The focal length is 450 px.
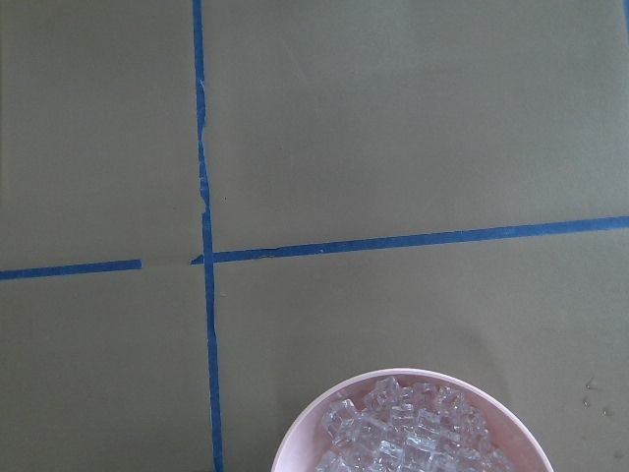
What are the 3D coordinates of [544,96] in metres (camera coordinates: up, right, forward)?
(0.123, 0.205, 0.406)

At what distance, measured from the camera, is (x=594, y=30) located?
40.3 centimetres

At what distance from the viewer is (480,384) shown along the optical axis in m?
0.399

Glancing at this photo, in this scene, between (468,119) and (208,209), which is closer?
(468,119)

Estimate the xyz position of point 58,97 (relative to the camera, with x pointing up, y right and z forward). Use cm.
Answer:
(14.9, -28.0, 49.4)

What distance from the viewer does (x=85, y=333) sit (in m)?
0.469

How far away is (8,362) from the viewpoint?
1.584 ft

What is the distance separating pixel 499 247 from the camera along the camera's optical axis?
1.326ft

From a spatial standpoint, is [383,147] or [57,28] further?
[57,28]

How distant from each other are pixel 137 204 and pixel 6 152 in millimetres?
171

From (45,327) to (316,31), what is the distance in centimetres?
41.4

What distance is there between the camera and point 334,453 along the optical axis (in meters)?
0.382

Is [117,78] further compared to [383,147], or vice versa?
[117,78]

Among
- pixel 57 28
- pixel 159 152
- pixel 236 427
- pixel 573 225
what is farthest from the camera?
pixel 57 28

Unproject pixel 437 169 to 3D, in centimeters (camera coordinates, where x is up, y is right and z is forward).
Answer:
(6.0, 11.2, 41.8)

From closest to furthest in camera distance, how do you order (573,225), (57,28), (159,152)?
1. (573,225)
2. (159,152)
3. (57,28)

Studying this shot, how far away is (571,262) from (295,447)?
0.279 metres

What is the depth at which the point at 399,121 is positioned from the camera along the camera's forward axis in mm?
427

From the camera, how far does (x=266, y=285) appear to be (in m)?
0.439

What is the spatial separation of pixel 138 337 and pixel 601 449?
43.4 cm

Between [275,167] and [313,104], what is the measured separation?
0.233ft

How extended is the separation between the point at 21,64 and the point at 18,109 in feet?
0.170

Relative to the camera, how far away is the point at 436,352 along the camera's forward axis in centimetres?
40.7
